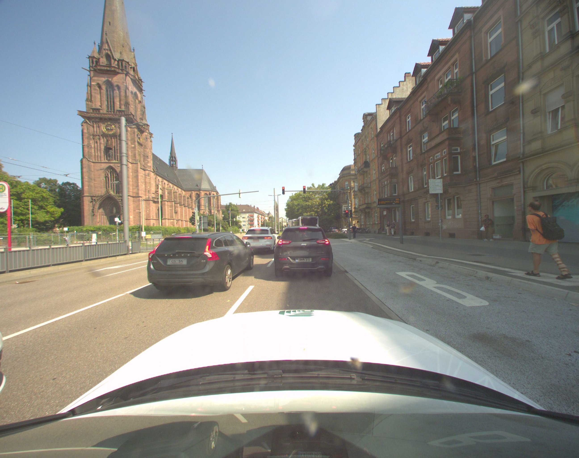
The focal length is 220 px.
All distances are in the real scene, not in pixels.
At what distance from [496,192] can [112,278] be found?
21.8 m

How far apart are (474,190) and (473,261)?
11.9 meters

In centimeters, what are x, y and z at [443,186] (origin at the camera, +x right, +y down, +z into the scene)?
(1079, -294, 1561)

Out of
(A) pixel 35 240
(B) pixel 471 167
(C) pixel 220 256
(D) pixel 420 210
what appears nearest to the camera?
(C) pixel 220 256

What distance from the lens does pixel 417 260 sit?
8.56m

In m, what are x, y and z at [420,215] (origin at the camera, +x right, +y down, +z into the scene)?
(13.82, -1.35, 23.54)

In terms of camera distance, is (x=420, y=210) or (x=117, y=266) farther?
(x=420, y=210)

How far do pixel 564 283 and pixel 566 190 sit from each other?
10710mm

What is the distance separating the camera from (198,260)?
486 cm

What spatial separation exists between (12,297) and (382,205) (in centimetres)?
1742

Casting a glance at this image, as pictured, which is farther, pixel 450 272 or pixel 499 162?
pixel 499 162

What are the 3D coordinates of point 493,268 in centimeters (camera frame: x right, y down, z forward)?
(562, 111, 608)

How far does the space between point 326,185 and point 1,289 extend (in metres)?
67.2

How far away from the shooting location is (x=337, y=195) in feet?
238

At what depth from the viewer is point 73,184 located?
69619mm

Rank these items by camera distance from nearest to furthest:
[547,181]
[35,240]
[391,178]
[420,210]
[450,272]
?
[450,272]
[547,181]
[420,210]
[391,178]
[35,240]

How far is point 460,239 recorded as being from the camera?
16363mm

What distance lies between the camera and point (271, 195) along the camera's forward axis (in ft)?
148

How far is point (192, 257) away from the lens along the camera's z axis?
4889 mm

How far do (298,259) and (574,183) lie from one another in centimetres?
1433

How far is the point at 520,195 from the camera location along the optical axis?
12965 mm

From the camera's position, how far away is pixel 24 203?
136ft

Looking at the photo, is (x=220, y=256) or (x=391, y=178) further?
(x=391, y=178)
